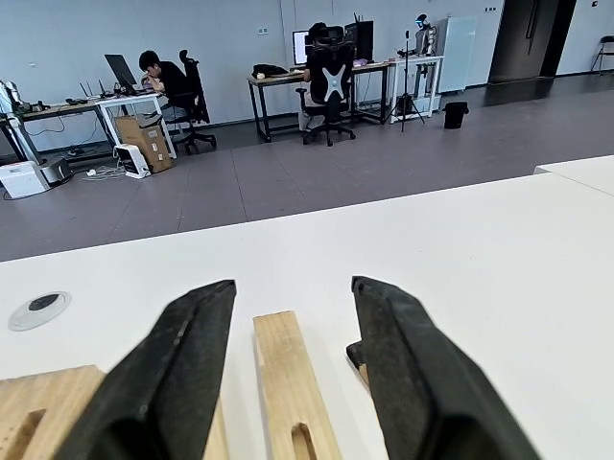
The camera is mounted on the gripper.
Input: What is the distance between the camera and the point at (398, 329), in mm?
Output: ~64 millimetres
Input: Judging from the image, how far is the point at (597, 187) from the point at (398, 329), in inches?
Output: ~21.6 inches
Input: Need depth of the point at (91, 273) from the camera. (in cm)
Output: ~36.0 centimetres
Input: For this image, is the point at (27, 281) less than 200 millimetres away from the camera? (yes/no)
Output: no
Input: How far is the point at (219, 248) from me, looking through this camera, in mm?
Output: ~372 millimetres
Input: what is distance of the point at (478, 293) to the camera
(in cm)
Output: ~26.9 centimetres
